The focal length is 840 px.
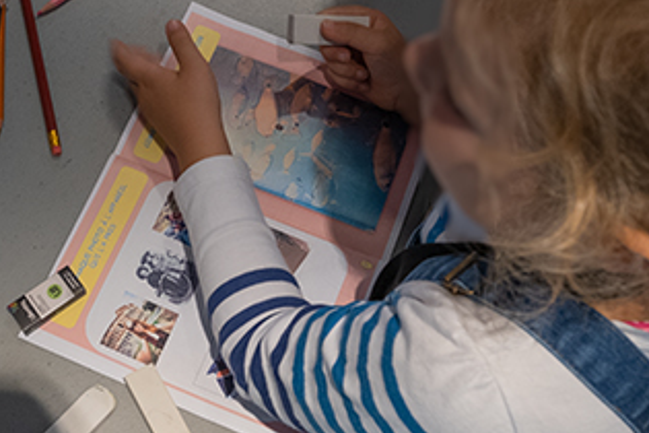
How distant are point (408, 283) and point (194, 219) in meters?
0.20

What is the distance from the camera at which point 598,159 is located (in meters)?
0.52

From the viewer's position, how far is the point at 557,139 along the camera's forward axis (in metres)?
0.51

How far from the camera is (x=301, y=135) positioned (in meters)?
0.86

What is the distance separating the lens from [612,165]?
52 cm

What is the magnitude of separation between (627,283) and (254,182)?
13.6 inches

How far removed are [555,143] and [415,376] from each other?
0.74 ft

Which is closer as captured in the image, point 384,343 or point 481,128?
point 481,128

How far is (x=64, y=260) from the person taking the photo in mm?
761

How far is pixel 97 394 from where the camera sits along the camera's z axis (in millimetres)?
721

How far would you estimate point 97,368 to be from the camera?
737 millimetres

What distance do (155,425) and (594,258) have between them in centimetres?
38

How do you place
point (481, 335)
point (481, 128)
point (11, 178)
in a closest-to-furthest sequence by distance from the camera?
point (481, 128) → point (481, 335) → point (11, 178)

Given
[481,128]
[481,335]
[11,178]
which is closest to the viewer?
[481,128]

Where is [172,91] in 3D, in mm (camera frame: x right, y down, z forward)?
(-148, -121, 805)

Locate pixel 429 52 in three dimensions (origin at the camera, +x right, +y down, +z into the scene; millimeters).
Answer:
(61, -98, 511)

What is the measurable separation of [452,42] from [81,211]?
0.42 m

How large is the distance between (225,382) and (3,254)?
234mm

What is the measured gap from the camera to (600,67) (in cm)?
49

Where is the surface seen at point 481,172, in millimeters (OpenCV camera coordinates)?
(91, -28, 525)

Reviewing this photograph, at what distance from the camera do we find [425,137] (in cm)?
55

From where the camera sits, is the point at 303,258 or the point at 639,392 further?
the point at 303,258
